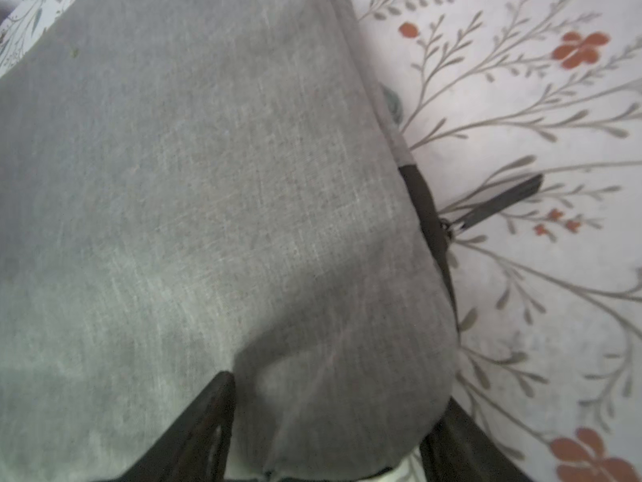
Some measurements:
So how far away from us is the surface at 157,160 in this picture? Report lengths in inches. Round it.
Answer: about 5 inches
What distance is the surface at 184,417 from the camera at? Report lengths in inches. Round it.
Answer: about 3 inches
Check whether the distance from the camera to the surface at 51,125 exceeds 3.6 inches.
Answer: yes
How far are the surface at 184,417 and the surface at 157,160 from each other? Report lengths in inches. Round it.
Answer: about 4 inches
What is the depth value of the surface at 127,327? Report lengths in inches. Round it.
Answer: about 4 inches
